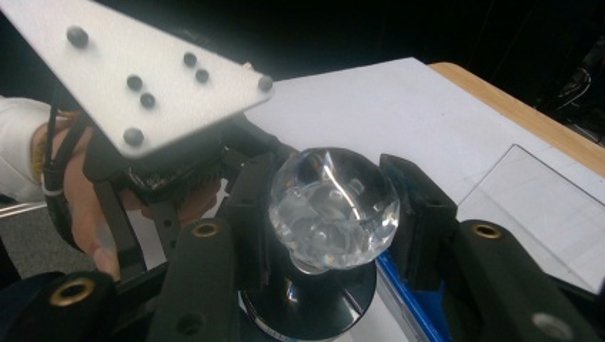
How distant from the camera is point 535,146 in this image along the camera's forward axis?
0.387m

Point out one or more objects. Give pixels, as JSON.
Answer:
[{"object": "red-banded clear-knobbed stamp", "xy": [333, 207]}]

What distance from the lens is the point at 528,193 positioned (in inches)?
9.52

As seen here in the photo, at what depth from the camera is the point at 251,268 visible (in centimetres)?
7.9

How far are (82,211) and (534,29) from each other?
61.14 inches

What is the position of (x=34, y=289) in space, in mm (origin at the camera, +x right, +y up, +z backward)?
(-217, -97, -251)

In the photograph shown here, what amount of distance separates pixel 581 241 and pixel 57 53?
1.085 ft

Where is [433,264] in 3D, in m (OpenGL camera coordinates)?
(0.033, -0.023, -0.078)

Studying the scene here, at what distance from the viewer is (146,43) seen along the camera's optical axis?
101 millimetres

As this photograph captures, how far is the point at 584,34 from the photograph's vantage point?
1.335 meters

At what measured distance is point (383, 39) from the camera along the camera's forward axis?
1305 mm

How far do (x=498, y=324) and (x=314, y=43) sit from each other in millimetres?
1231

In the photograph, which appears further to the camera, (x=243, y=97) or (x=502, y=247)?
(x=243, y=97)

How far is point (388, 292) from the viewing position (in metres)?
0.242

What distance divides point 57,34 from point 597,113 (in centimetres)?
218.9

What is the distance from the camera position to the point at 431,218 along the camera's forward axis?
7.4 centimetres

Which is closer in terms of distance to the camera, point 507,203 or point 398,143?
point 507,203

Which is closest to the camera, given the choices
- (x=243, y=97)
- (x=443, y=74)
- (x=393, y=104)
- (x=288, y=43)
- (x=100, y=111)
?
(x=100, y=111)
